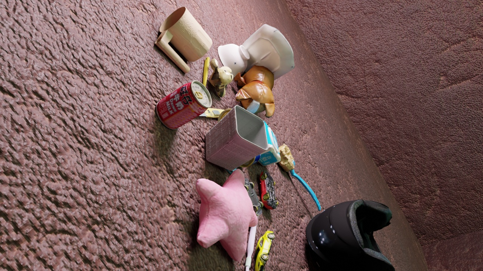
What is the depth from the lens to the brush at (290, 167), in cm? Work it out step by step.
Edges: (281, 145), (318, 210)
Actual span across the line of sight ≈ 23.9 cm
Apparent span = √((318 − 281)² + (210 − 145)²) = 75 px
Focal length ≈ 350 px
Depth = focal length × actual span / apparent span = 350 × 23.9 / 75 = 111.5 cm
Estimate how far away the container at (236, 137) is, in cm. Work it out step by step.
Edges: (211, 162), (258, 116)
Actual span across the line of sight ≈ 14.5 cm
Apparent span = √((258 − 211)² + (162 − 116)²) = 66 px
Depth = focal length × actual span / apparent span = 350 × 14.5 / 66 = 76.9 cm
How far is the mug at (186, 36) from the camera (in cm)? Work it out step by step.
Edges: (165, 19), (202, 56)
Actual span across the line of sight ≈ 12.6 cm
Apparent span = √((202 − 165)² + (56 − 19)²) = 52 px
Depth = focal length × actual span / apparent span = 350 × 12.6 / 52 = 84.8 cm
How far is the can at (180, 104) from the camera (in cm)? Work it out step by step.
Edges: (159, 119), (207, 89)
Actual span across the line of sight ≈ 11.2 cm
Apparent span = √((207 − 159)² + (119 − 89)²) = 57 px
Depth = focal length × actual span / apparent span = 350 × 11.2 / 57 = 68.8 cm
